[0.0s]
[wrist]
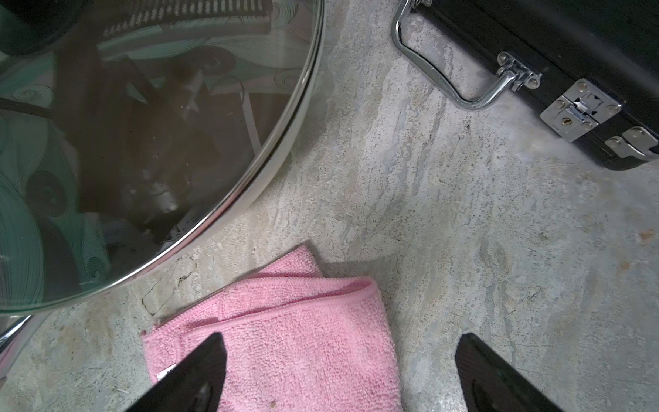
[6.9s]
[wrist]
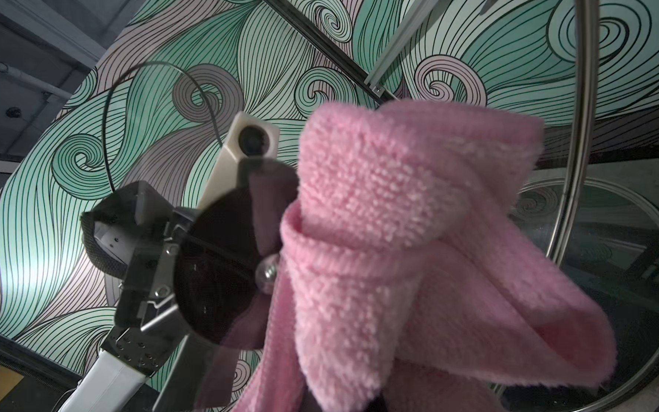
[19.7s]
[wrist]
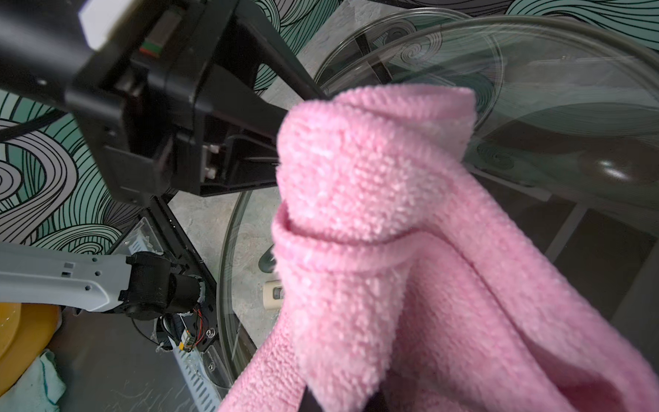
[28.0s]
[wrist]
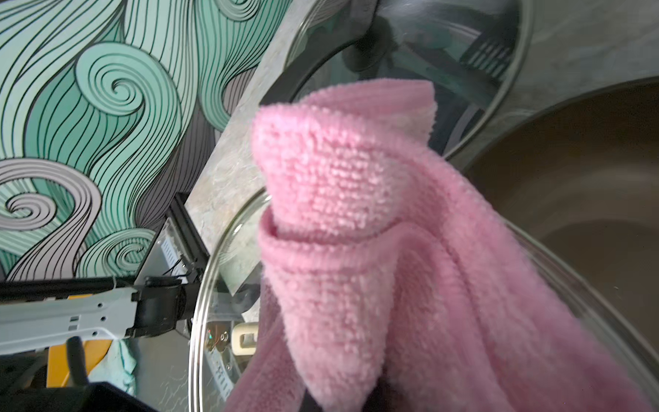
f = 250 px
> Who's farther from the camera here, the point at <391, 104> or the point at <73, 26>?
point at <73, 26>
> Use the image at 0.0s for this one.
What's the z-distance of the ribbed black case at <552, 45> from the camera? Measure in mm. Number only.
154
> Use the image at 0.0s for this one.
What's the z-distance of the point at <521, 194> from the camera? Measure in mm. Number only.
187
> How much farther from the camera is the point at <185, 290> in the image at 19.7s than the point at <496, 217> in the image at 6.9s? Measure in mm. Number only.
386
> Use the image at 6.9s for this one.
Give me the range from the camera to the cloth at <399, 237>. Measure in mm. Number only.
59
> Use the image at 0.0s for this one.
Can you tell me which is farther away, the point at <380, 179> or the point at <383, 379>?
point at <380, 179>
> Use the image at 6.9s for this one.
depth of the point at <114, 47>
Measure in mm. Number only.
642
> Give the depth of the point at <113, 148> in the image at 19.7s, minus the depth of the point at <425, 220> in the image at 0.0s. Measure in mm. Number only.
-102
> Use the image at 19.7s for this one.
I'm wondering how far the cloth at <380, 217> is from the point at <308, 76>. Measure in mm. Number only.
107
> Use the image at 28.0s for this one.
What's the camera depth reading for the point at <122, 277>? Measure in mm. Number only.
747
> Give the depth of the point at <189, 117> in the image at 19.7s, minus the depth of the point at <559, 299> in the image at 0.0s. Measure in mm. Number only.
-71
